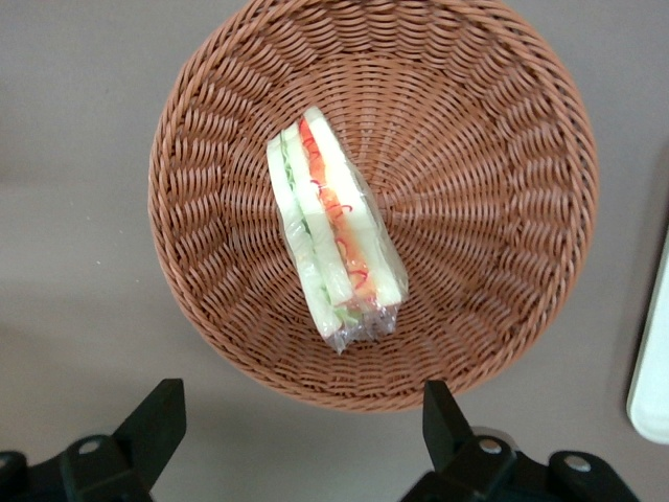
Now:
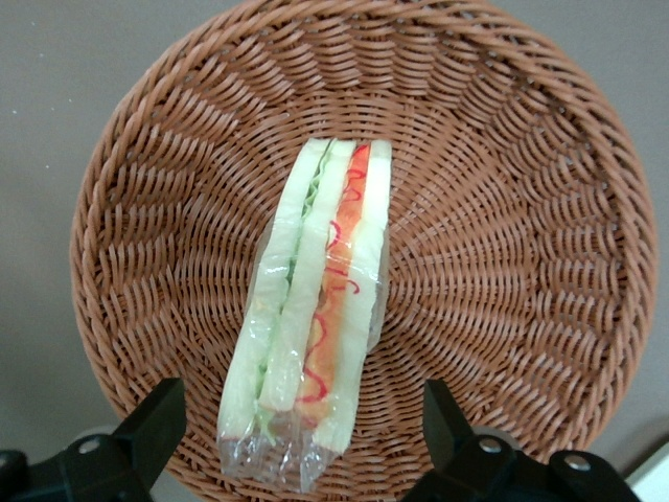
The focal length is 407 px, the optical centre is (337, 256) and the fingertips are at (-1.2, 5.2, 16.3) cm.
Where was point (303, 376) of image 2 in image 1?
[349, 276]
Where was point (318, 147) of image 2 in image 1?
[275, 144]
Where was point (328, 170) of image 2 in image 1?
[291, 152]
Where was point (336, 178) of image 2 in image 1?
[298, 153]
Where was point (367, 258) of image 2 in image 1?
[345, 185]
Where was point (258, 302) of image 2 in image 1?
[298, 255]
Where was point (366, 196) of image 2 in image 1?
[321, 150]
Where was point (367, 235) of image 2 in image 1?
[336, 173]
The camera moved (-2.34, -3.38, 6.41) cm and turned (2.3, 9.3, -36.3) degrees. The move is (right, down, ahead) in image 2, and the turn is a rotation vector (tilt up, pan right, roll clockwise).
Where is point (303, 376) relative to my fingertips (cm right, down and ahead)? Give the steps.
Same point in image 1: (349, 276)
Lens distortion: small
Without the rotation = (349, 276) rotated by (-2.3, -9.3, 36.3) degrees = (267, 274)
Disparity in y = 274 - 376 = -102 px
Pixels from centre = 274 - 256 = 18 px
Depth = (focal length · move down - pixels from centre · move ahead) / disparity = (407 · (-3.38) - 18 · 6.41) / (-102) = (-1375.66 - 115.38) / (-102) = -1491.04 / (-102) = 14.6 cm
Right of the camera = (x - centre x) · depth / focal length = (303 - 337) · 14.6 / 407 = -1.2 cm
Down from the camera = (y - centre y) · depth / focal length = (376 - 256) · 14.6 / 407 = 4.3 cm
Offset = (right, down, depth) - fingertips = (-1.2, 4.3, 14.6) - (-1.2, 5.2, 16.3) = (0.0, -0.9, -1.7) cm
If I closed now, would that point be between the fingertips? maybe
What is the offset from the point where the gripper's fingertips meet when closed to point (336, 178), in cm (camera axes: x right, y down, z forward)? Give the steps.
Same point in image 1: (298, 153)
Lens distortion: small
Without the rotation = (298, 153) rotated by (-2.3, -9.3, 36.3) degrees = (300, 144)
Disparity in x = 300 - 336 = -36 px
Pixels from centre = 300 - 337 = -37 px
Depth = (focal length · move right - pixels from centre · move ahead) / disparity = (407 · (-2.34) - (-37) · 6.41) / (-36) = (-952.38 - (-237.17)) / (-36) = -715.21 / (-36) = 19.9 cm
Right of the camera = (x - centre x) · depth / focal length = (336 - 337) · 19.9 / 407 = 0.0 cm
Down from the camera = (y - centre y) · depth / focal length = (178 - 256) · 19.9 / 407 = -3.8 cm
Offset = (right, down, depth) - fingertips = (0.0, -3.8, 19.9) - (-1.2, 5.2, 16.3) = (1.2, -9.0, 3.6) cm
If I closed now, would that point be between the fingertips? no
